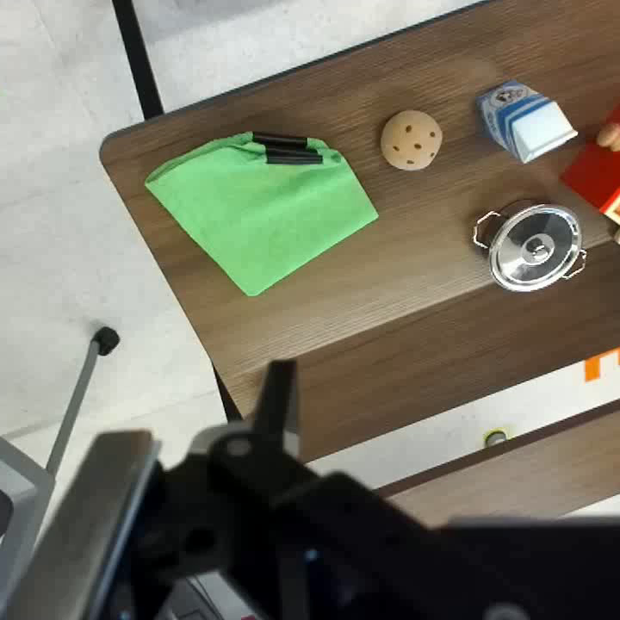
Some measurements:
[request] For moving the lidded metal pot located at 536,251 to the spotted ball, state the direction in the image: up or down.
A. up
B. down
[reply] A. up
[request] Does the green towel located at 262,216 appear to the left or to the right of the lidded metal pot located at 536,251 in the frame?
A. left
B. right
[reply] A. left
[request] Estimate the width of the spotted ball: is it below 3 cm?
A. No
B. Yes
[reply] A. No
